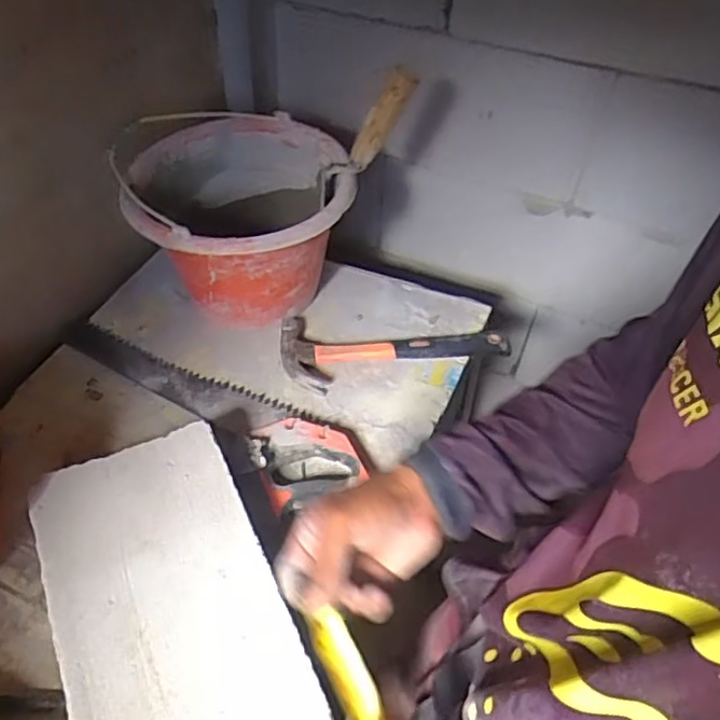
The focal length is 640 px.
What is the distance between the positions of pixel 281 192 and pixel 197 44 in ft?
0.999

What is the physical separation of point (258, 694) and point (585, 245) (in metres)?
0.827

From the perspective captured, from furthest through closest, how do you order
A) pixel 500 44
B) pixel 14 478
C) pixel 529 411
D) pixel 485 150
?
pixel 485 150 → pixel 500 44 → pixel 14 478 → pixel 529 411

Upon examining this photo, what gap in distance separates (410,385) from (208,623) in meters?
0.401

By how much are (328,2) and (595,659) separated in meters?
0.941

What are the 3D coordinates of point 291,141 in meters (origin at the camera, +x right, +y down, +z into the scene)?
(-0.101, -0.316, 0.923)

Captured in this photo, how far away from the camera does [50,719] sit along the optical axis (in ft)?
1.872

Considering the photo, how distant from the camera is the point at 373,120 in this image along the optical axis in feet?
2.475

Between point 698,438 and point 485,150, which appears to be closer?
point 698,438

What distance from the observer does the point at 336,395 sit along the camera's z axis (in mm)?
836

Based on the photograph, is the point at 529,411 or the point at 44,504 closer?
the point at 529,411

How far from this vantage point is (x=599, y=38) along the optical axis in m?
0.860

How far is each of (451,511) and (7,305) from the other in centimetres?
76.1

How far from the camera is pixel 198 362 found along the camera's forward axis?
87.6 cm

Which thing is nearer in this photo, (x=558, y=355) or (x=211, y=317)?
(x=211, y=317)

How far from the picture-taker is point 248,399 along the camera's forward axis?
826 mm

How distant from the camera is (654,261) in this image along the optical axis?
3.488 ft

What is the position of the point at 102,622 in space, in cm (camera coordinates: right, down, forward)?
(-23.3, 23.7, 56.0)

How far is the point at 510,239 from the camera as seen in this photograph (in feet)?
3.549

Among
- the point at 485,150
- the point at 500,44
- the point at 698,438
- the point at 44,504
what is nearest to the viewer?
the point at 698,438

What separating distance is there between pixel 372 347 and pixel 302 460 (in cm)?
19.4

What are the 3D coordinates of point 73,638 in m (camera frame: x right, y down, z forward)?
(-0.255, 0.248, 0.550)

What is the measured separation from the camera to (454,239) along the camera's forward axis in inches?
43.82
